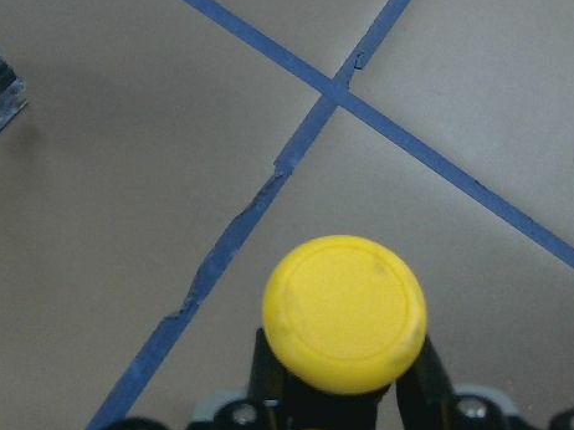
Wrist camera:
Q1. the cap at column 346, row 307 how wide
A1. Close to 0.039 m.

Q2. How far away does the cap at column 346, row 307 sit from the point where this was shot?
A2. The depth is 0.135 m.

